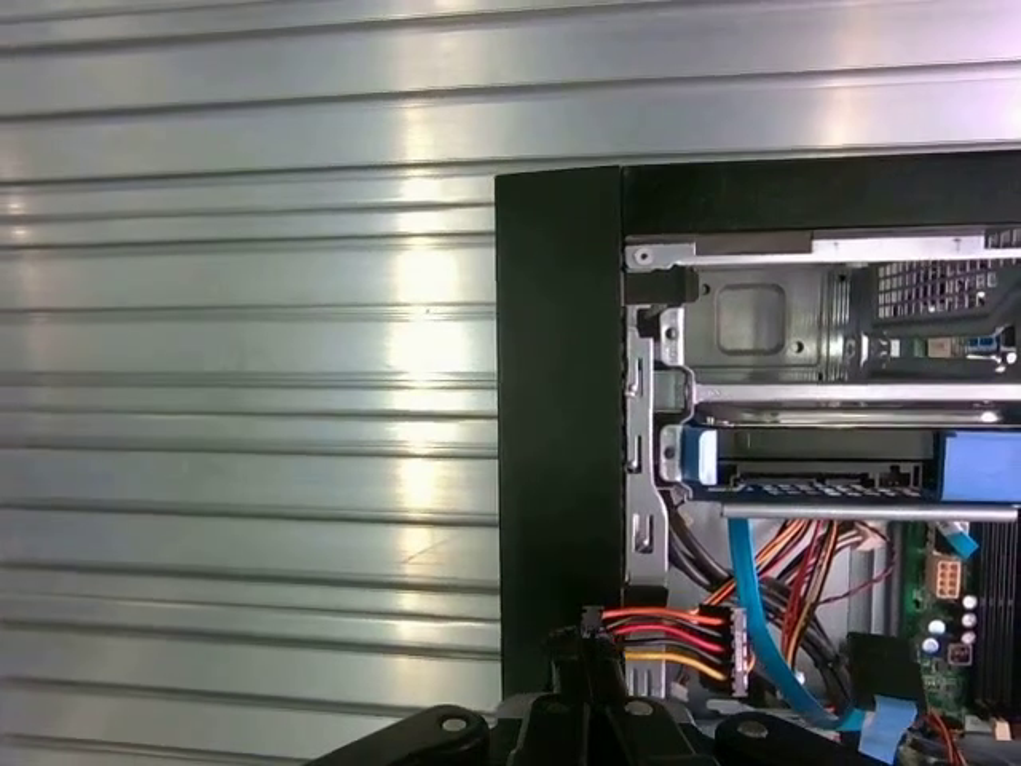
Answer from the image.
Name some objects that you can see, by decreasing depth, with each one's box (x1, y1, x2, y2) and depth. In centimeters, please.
- green circuit board: [901, 523, 970, 725]; 32.5 cm
- black heat sink: [968, 523, 1021, 720]; 31.3 cm
- blue flat cable: [936, 520, 978, 560]; 27.4 cm
- blue flat cable: [727, 519, 863, 731]; 21.5 cm
- blue flat cable: [858, 694, 917, 764]; 14.2 cm

